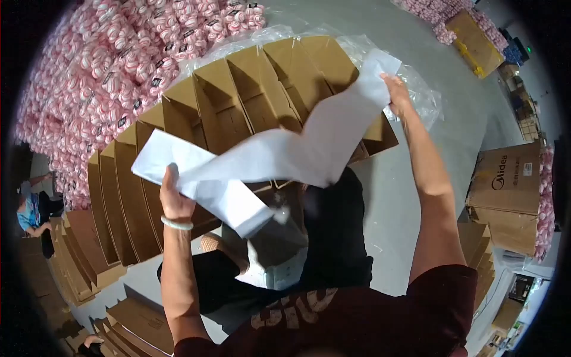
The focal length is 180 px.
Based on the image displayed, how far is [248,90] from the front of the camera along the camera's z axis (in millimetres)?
756

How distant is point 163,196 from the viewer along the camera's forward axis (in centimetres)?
29.0

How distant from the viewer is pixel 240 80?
0.686 m

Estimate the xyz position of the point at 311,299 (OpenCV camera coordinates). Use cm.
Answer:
(3.7, 18.7, 24.6)

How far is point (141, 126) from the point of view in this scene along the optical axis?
0.522m

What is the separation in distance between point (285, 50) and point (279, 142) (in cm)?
58.9

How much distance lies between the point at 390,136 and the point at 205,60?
0.909 m

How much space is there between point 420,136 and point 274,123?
0.647 metres

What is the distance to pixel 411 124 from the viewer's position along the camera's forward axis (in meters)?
0.324

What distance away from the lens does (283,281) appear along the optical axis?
591 mm

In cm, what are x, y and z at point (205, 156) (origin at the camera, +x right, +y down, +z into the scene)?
(-18.3, -5.5, 37.0)

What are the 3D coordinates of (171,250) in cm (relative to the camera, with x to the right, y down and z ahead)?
(-22.5, 13.2, 28.0)

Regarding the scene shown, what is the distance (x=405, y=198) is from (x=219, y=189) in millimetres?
863

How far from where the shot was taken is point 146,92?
61.7cm

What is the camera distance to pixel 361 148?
0.520 m

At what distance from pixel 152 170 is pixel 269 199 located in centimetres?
52.0

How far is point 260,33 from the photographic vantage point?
2.507ft

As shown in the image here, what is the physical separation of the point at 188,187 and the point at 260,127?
53.1cm
